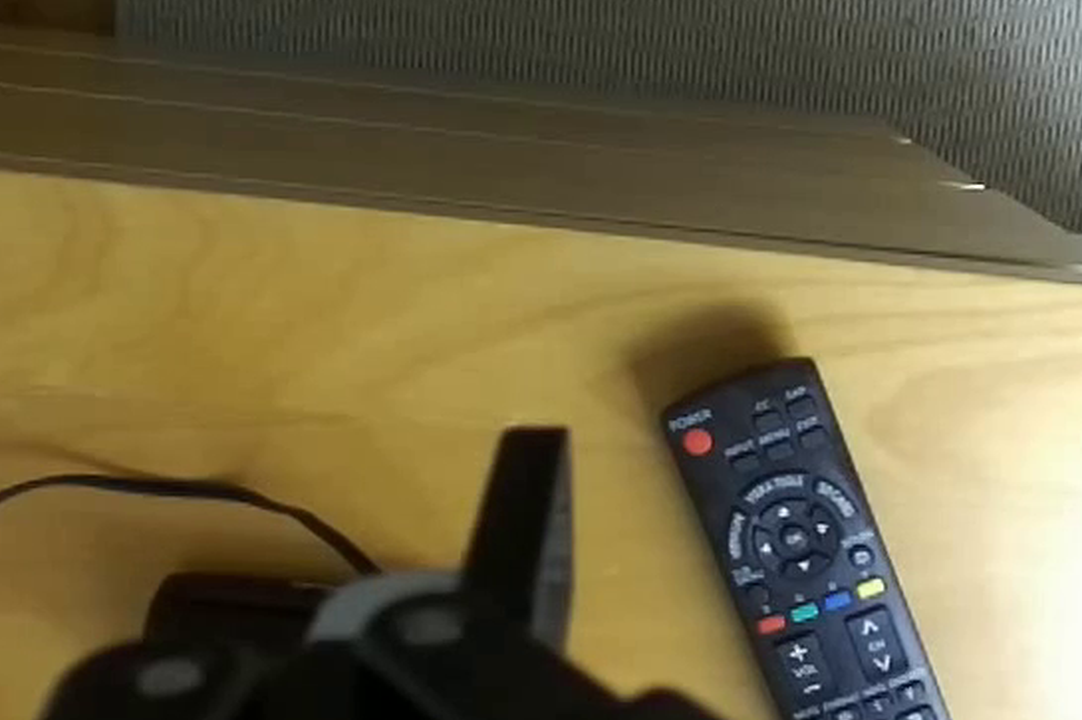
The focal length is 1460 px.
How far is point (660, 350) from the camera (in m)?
0.450
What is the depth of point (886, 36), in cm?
115.6
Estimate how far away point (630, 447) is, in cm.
45.6
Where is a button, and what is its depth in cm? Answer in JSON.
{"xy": [874, 625], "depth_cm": 44.3}
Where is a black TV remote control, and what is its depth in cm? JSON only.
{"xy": [777, 492], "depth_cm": 43.9}
